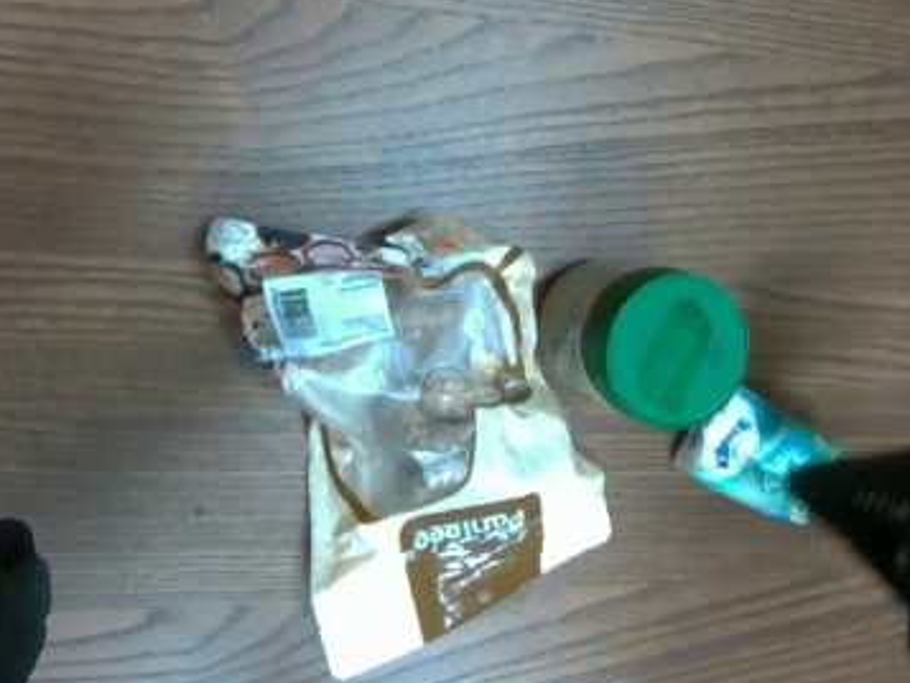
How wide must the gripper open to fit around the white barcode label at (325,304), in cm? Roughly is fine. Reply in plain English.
Just about 3 centimetres.
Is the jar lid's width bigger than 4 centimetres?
Yes
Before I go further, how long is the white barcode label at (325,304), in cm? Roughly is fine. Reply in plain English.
5 centimetres end to end.
